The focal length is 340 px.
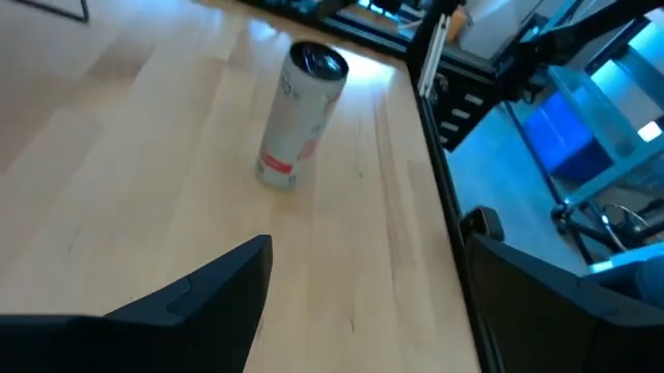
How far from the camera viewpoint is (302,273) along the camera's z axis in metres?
0.335

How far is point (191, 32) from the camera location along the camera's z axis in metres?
0.499

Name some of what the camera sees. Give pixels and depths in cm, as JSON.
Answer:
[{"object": "can", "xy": [302, 115], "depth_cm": 30.3}]

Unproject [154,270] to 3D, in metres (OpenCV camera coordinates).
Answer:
(-0.155, 0.070, 0.286)

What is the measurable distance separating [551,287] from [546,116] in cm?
294.8

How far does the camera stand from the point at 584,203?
6.449 feet

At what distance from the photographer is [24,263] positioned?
10.09 inches

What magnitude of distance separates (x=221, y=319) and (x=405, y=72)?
0.680m

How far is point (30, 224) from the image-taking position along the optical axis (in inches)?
10.77

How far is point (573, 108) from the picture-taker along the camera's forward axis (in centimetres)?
226.2

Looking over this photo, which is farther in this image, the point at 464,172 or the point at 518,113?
the point at 518,113

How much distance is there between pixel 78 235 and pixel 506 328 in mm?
327

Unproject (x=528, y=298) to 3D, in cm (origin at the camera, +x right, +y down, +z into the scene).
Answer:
(4.4, 2.5, 7.5)

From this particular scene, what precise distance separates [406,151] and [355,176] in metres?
0.117

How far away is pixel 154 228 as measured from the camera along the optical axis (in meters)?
0.307

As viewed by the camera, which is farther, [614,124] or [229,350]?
[614,124]

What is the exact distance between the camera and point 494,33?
10.236ft

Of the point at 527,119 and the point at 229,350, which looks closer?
the point at 229,350
